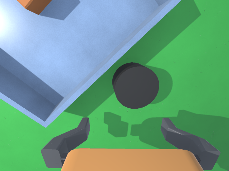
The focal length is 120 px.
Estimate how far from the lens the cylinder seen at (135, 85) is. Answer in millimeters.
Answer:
The camera is 136 millimeters from the cylinder seen at (135, 85).
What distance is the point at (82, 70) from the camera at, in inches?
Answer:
Its depth is about 5.8 inches.
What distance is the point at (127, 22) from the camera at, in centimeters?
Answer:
13.7 centimeters from the camera.
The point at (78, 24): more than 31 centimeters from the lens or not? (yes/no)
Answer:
No
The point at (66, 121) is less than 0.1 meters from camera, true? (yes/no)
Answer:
No
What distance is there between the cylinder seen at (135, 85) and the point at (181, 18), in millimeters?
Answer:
It's about 100 millimeters.
